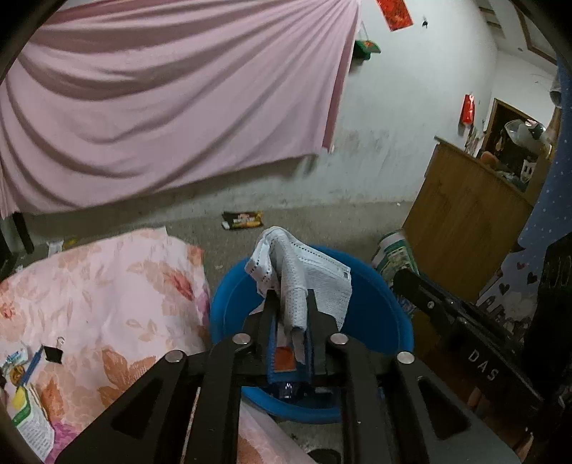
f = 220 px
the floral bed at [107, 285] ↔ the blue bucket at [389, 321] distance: 37 centimeters
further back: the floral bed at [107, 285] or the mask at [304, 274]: the floral bed
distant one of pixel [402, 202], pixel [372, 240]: pixel [402, 202]
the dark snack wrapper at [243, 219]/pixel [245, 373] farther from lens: the dark snack wrapper at [243, 219]
